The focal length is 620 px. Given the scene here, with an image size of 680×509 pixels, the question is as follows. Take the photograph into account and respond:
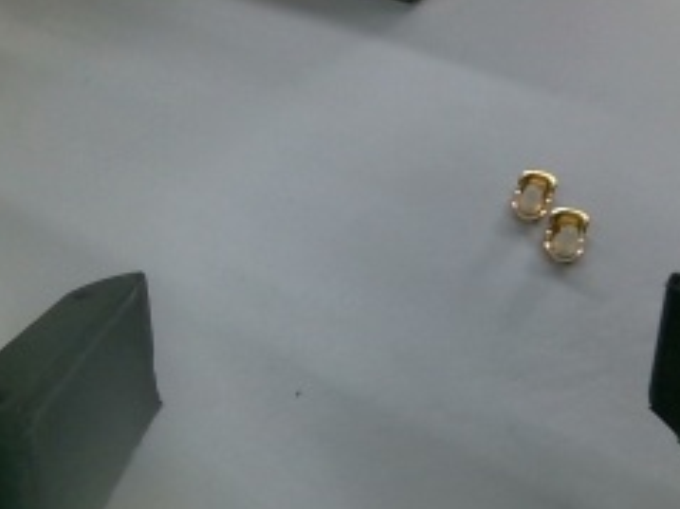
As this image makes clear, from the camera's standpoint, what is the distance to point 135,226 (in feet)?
0.545

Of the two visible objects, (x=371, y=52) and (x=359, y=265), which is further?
(x=371, y=52)

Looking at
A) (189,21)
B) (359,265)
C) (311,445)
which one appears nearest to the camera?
(311,445)

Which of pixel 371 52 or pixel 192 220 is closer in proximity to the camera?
pixel 192 220

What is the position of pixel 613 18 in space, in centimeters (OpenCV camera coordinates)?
(8.9, -7.7, 20.0)

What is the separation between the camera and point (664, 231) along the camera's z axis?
0.501 feet

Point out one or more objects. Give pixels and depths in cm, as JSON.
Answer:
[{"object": "earrings", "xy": [550, 214], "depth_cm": 15.2}]

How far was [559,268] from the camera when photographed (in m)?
0.149

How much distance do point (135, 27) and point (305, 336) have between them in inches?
5.44

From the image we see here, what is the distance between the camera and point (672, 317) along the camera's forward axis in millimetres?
92

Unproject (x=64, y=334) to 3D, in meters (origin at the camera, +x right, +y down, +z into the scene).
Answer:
(-0.035, 0.010, 0.078)

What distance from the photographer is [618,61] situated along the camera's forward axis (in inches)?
7.45

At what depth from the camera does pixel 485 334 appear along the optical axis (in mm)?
141

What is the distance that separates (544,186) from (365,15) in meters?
0.094

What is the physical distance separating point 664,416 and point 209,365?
9.3cm

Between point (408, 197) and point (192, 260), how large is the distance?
59 millimetres

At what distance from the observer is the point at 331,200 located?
166mm

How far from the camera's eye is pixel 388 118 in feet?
0.599
